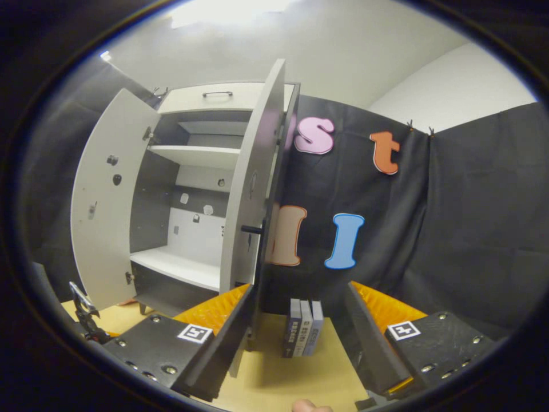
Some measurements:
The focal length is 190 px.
Input: Guess how far pixel 290,196 is from the lens.
Output: 813 millimetres.
Input: What is the depth value of pixel 372,101?
Output: 1468 millimetres.
Input: Pixel 200,152 or pixel 218,140, farther from camera?
Output: Pixel 218,140.
Input: Where along the depth axis is pixel 217,83, counting from the camera?
Output: 504 millimetres.
